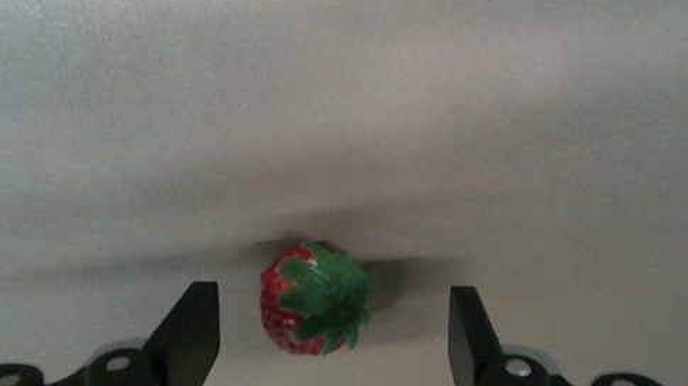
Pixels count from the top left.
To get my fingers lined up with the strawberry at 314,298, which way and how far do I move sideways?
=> 4 millimetres left
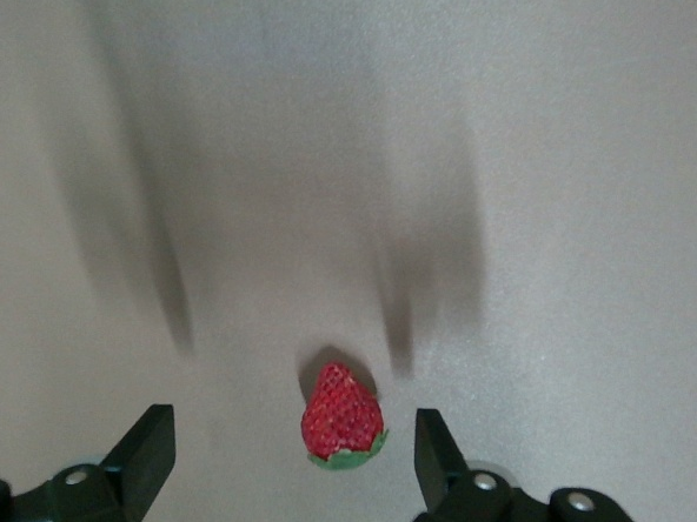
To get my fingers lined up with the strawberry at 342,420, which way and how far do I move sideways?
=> 17 millimetres right
